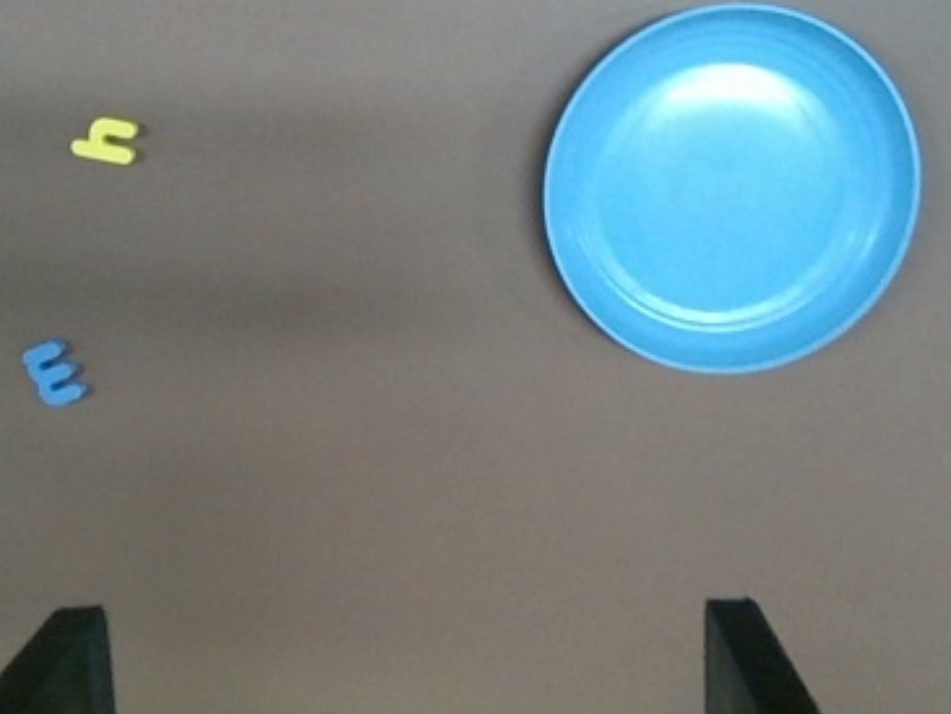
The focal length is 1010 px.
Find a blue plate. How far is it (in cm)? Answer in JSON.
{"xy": [736, 178], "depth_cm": 54.4}
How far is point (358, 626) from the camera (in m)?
0.620
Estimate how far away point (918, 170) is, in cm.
52.1
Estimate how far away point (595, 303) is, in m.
0.547
